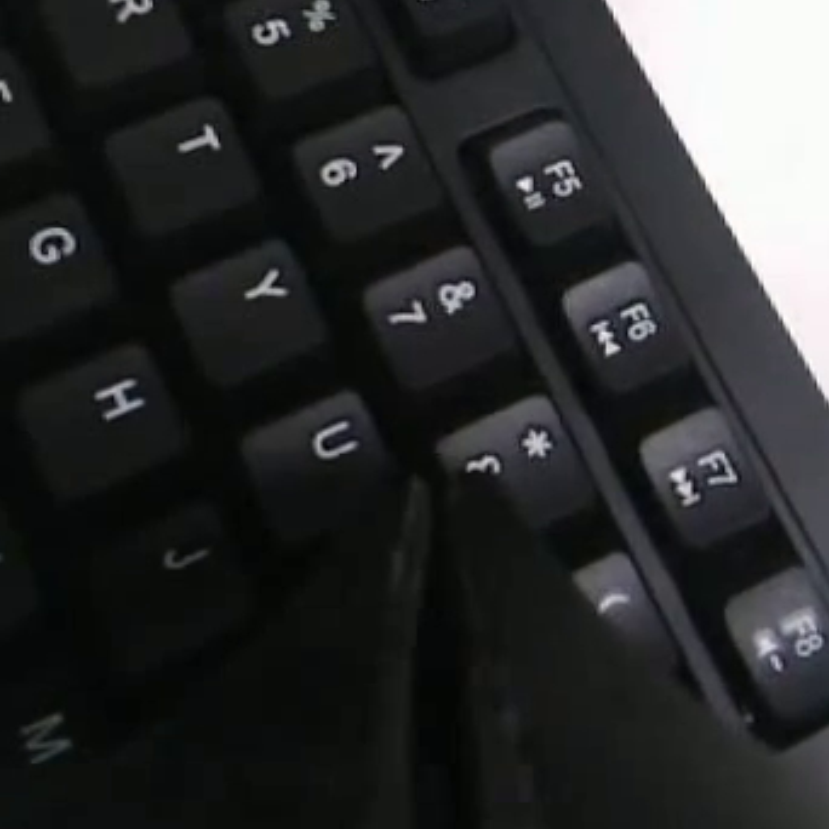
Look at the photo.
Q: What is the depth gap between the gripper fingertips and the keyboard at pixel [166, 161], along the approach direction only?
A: 32 mm
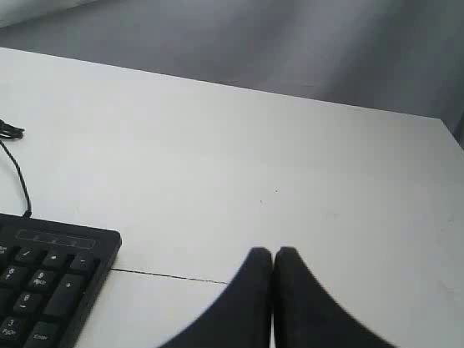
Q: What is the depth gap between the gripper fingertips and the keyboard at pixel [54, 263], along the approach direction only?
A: 156 mm
